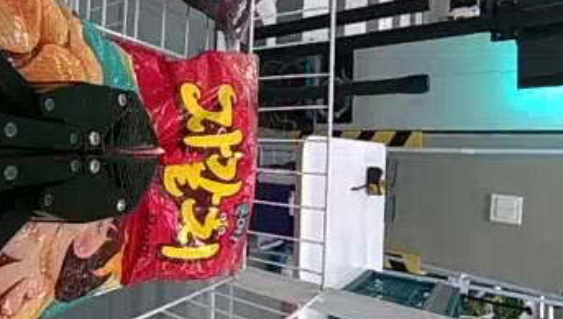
Can you tell how far pixel <526, 99> is from the camera?
A. 0.8 m
B. 1.6 m
=> B
Can you tell how far pixel <509, 46> is from the camera?
A. 5.8 m
B. 1.7 m
C. 0.9 m
D. 3.1 m
=> B
Can you tell how far pixel <430, 104> is from the camera?
A. 1.8 m
B. 0.9 m
=> A
Can you tell how far pixel <357, 235> is from the camera?
A. 1.8 m
B. 1.0 m
C. 0.5 m
D. 3.4 m
=> B
Can you tell how far pixel <375, 138> is from the camera?
A. 1.8 m
B. 0.9 m
=> A
Can you tell how far pixel <529, 189> is from the camera?
A. 6.5 m
B. 1.6 m
C. 3.2 m
=> B
